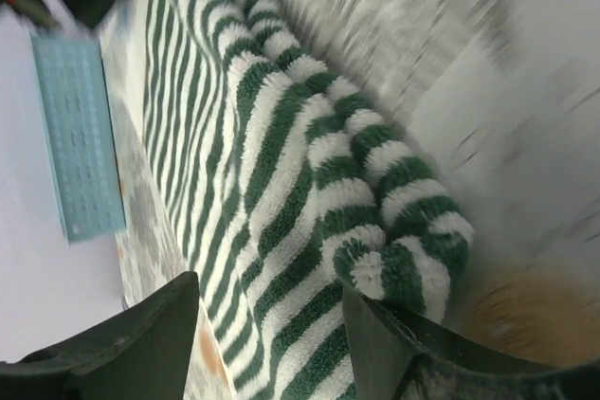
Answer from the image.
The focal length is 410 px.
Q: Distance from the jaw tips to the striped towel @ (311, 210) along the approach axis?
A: That'd be 1.8 centimetres.
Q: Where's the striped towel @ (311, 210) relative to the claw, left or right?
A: That's right.
